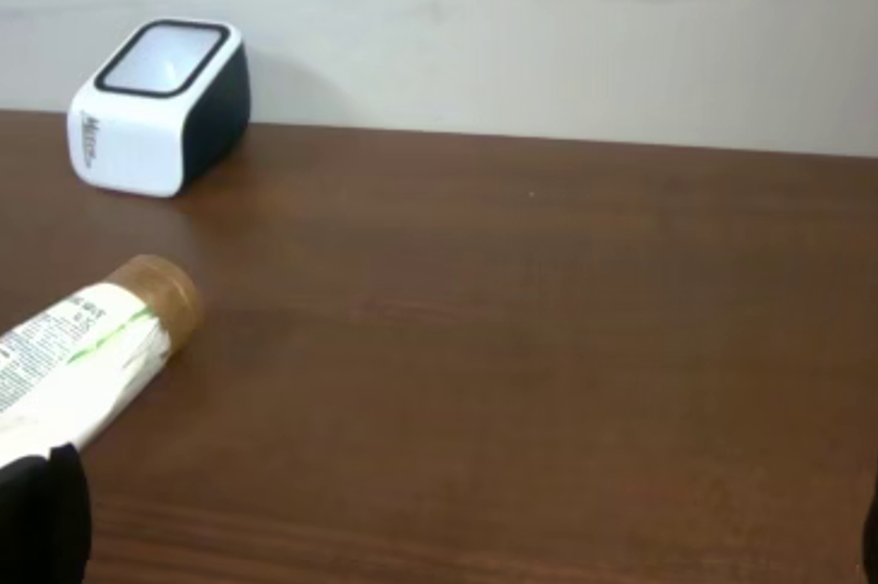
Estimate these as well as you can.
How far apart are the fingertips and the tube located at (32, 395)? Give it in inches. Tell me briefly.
Distance is 10.5 inches.
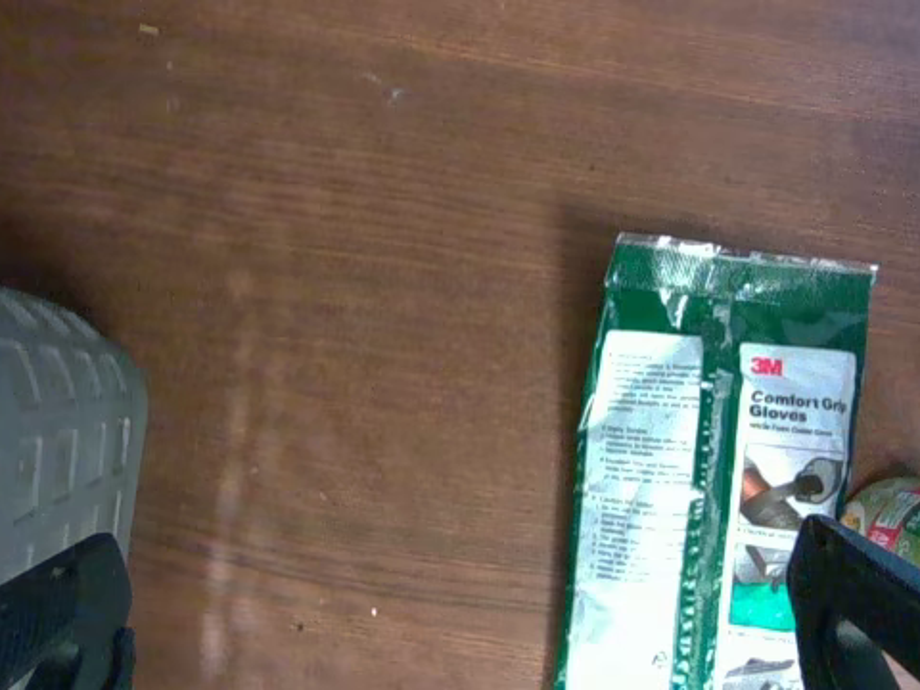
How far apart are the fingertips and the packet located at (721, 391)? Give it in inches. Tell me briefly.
Distance is 9.4 inches.
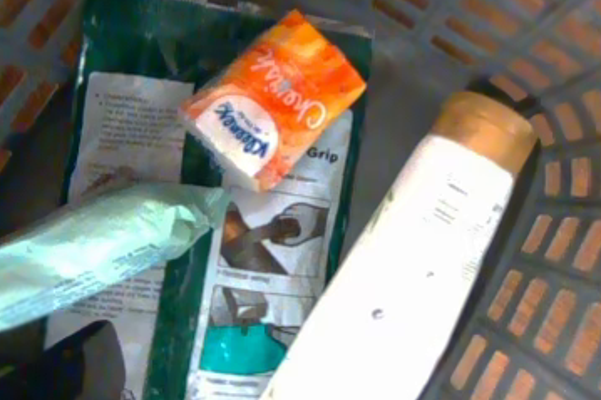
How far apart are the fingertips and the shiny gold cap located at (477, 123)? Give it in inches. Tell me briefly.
Distance is 6.9 inches.
